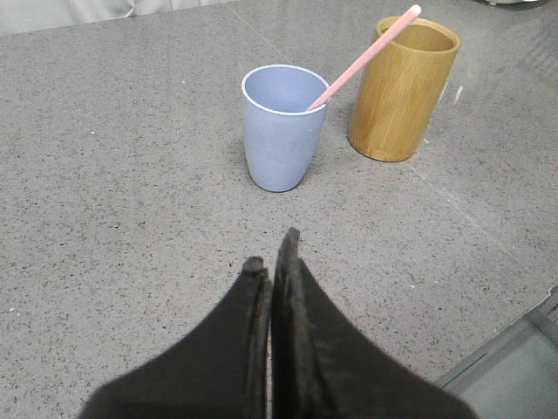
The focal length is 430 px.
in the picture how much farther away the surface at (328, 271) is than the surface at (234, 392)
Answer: 31 cm
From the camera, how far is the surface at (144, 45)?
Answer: 61 cm
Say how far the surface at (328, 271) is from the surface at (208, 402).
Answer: 32 cm
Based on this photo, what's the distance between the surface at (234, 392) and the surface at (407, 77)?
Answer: 39 cm
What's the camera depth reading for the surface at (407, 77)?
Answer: 40 cm
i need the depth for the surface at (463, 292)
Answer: 37 cm
